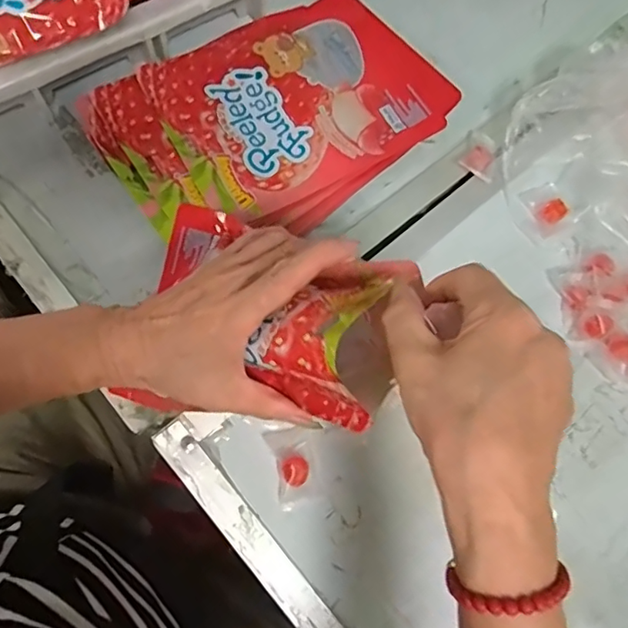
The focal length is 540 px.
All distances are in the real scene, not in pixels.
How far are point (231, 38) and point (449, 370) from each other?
1.224 feet

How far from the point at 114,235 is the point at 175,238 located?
0.169ft

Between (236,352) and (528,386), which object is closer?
(528,386)

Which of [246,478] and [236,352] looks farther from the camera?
[246,478]

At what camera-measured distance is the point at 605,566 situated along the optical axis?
1.356 feet

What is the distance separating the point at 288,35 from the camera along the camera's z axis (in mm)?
470

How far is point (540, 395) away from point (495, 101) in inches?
15.16

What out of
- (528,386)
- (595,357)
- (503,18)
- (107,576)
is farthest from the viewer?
(503,18)

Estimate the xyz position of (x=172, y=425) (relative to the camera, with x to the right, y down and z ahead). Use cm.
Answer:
(-10.3, 8.1, 39.3)

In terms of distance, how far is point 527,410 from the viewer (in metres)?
0.211

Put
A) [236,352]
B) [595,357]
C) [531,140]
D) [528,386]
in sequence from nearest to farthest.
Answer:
[528,386] < [236,352] < [595,357] < [531,140]

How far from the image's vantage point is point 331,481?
1.306 feet

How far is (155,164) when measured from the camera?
0.419 meters

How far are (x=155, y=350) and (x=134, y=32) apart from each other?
26.2cm

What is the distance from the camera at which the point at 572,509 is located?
0.422 m

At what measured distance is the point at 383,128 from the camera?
46.2 centimetres

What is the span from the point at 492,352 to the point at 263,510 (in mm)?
235

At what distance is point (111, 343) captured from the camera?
0.964 feet

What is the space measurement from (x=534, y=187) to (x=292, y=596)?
1.277ft

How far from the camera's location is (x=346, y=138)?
1.472 feet

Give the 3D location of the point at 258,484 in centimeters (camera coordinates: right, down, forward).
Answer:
(-4.0, 12.3, 39.0)

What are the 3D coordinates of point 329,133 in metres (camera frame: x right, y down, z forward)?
(0.013, -0.148, 0.445)

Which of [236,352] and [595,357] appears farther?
[595,357]
